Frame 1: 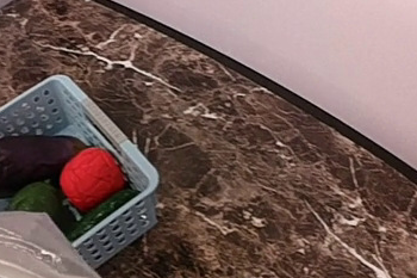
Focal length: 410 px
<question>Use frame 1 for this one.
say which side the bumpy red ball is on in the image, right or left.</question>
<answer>Left.</answer>
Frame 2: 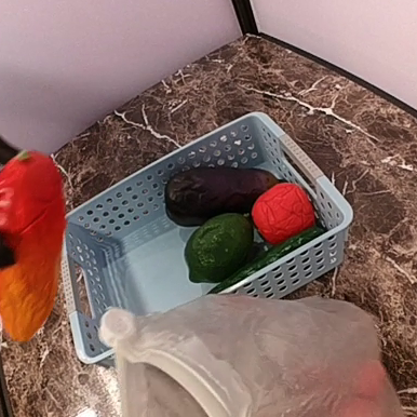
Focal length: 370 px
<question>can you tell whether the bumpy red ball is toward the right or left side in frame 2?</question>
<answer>Right.</answer>
